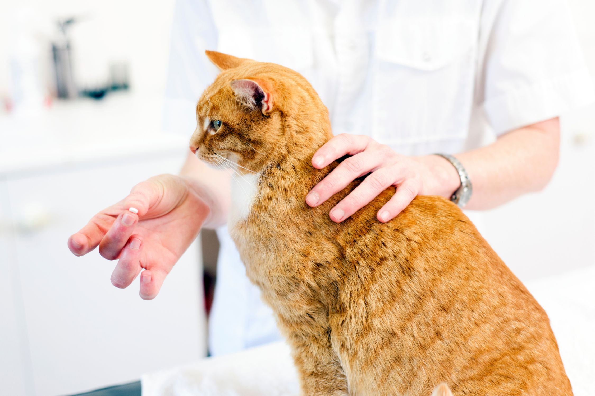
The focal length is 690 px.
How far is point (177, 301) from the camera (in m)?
1.221
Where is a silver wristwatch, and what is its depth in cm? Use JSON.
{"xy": [465, 182], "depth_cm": 76.0}
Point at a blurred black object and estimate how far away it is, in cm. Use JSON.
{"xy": [63, 62], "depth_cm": 141.2}
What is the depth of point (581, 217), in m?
1.622
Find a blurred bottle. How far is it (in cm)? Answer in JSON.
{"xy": [26, 67], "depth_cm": 131.8}
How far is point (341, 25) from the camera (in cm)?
85.8
